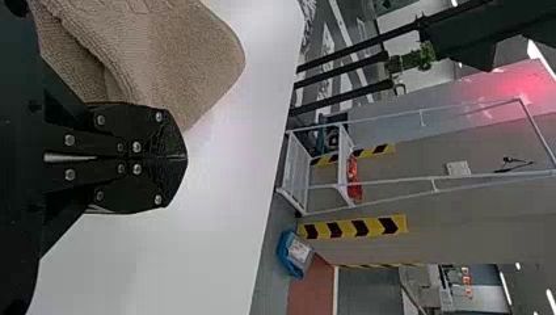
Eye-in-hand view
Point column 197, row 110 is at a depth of 0.31 metres.
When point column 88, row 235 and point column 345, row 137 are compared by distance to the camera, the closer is point column 88, row 235.
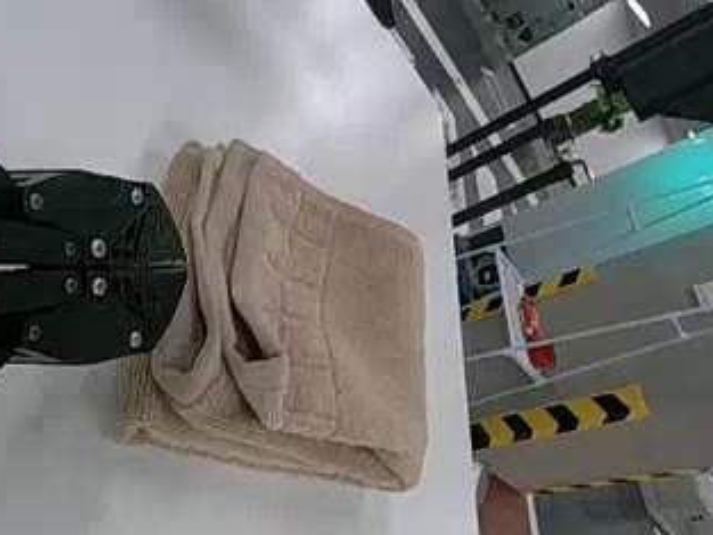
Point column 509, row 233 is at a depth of 2.69 metres.
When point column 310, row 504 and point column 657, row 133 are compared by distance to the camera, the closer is point column 310, row 504.
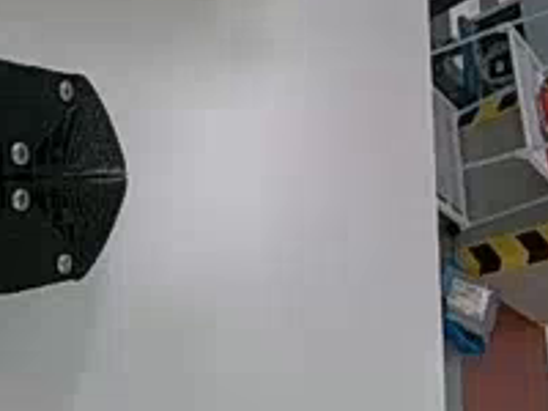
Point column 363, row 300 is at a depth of 0.35 metres.
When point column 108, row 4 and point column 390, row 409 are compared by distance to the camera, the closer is point column 108, row 4.
